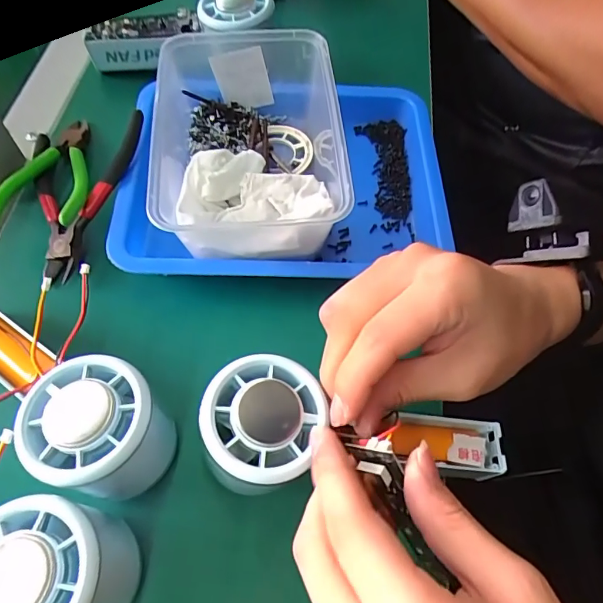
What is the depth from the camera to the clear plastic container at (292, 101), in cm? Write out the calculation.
Edges: (249, 30), (249, 257)
Real span across the line of sight ≈ 15.2 cm
Span in the image = 257 - 30 = 227 px
Focal length ≈ 470 px
Depth = focal length * real span / span in the image = 470 * 15.2 / 227 = 31.5 cm
